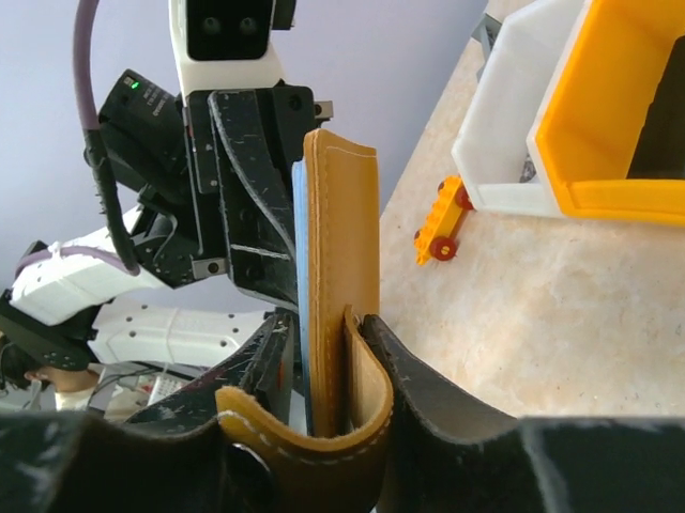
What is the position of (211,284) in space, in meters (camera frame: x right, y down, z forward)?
(-0.229, 0.050, 0.805)

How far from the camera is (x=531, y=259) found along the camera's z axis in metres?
0.410

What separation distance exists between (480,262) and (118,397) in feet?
2.172

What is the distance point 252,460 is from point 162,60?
0.737 meters

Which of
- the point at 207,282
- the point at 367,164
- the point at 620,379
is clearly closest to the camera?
the point at 367,164

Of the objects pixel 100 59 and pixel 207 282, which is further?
pixel 207 282

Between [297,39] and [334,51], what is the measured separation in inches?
2.40

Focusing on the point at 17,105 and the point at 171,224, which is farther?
the point at 17,105

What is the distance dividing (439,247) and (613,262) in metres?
0.210

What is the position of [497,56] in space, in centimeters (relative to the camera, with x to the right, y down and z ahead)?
(14.6, -18.9, 43.6)

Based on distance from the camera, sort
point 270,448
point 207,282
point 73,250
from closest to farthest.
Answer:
point 270,448, point 73,250, point 207,282

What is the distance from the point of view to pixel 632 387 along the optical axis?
28.6cm

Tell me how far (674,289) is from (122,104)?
35.7 centimetres

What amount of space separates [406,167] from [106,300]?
52.8 cm

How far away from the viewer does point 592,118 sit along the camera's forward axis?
1.086 ft

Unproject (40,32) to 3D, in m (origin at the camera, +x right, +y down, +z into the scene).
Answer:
(-0.417, -0.309, 0.629)

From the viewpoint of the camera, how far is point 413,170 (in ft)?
2.335

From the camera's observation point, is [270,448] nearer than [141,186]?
Yes

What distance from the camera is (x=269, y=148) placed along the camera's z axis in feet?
0.727

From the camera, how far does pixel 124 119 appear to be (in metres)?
0.279

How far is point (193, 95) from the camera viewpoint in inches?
8.75

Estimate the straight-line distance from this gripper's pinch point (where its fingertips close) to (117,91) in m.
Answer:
0.221

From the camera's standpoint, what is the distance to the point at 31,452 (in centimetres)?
3.1

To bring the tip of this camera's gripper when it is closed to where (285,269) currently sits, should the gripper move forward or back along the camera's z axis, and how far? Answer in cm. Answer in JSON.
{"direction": "forward", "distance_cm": 7.3}

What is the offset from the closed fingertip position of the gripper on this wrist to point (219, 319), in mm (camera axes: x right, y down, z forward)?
(-126, 46, 348)

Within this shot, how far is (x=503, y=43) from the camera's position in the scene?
1.425 feet

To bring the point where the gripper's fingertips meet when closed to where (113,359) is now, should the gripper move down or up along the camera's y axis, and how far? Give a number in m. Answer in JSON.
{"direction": "down", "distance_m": 0.087}
